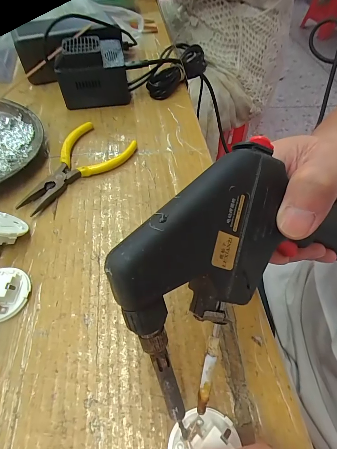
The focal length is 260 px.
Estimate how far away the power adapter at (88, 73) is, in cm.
30.5
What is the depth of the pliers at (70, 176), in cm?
25.0
